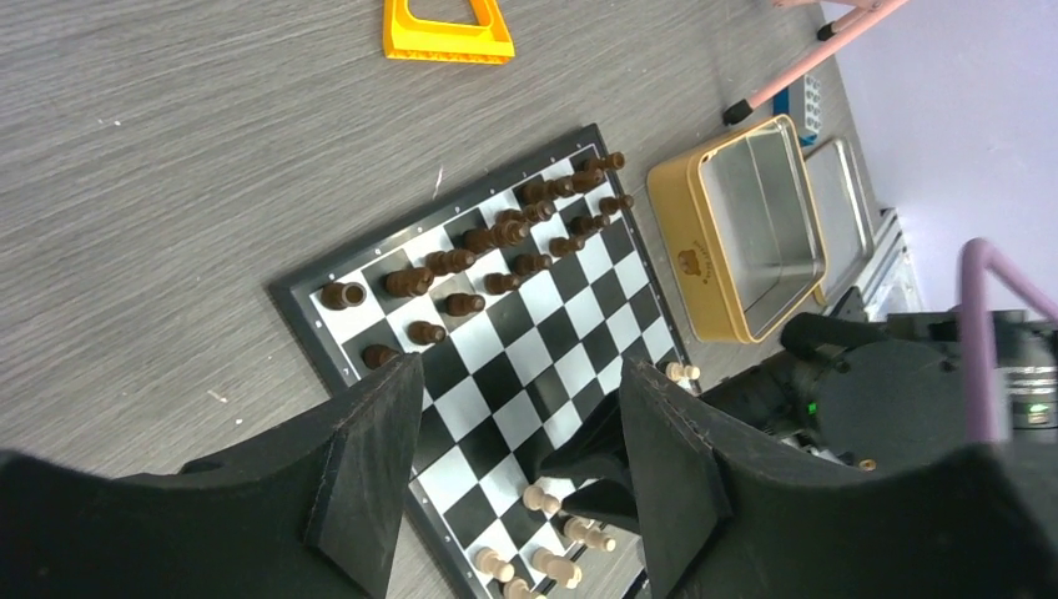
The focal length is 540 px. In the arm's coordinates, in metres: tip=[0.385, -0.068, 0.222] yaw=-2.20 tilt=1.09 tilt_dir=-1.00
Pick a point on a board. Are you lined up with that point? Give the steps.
Board: at (523, 365)
Spot straight below the gripper: (327, 361)
Error right in the image ≈ 0.138 m
Error up in the image ≈ -0.004 m
Image right, in the arm's axes = (cos(yaw), sin(yaw)) = (cos(-2.20), sin(-2.20)) = (-0.589, -0.808)
Image up, in the arm's axes = (-sin(yaw), cos(yaw)) = (0.808, -0.589)
Move = error right * image right + error up * image up = 0.138 * (-0.589, -0.808) + (-0.004) * (0.808, -0.589) = (-0.085, -0.109) m
New position = tip + move = (0.385, -0.068) + (-0.085, -0.109) = (0.300, -0.177) m
Length of the move = sqrt((-0.085)^2 + (-0.109)^2) = 0.138 m
Lined up (within 0.02 m)? 0.138 >= 0.02, so no
